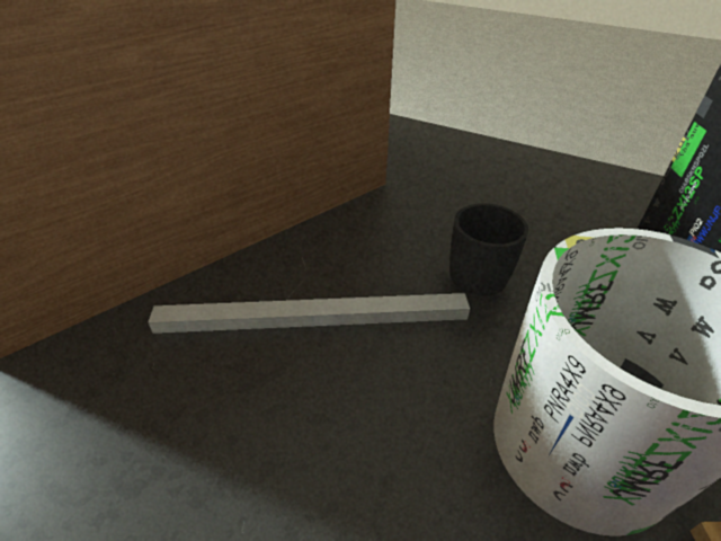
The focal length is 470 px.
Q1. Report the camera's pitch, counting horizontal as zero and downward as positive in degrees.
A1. 42

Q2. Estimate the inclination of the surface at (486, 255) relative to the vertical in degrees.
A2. 1

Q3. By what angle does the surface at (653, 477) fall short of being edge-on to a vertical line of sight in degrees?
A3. 1

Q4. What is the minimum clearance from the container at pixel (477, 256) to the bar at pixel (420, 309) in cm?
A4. 1

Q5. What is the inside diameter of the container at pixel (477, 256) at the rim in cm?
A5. 4

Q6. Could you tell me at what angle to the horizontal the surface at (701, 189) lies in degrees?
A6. 90

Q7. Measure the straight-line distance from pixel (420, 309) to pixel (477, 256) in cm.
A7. 5

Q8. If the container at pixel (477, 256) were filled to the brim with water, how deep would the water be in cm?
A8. 4

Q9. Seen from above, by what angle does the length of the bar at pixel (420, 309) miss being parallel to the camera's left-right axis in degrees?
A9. 4

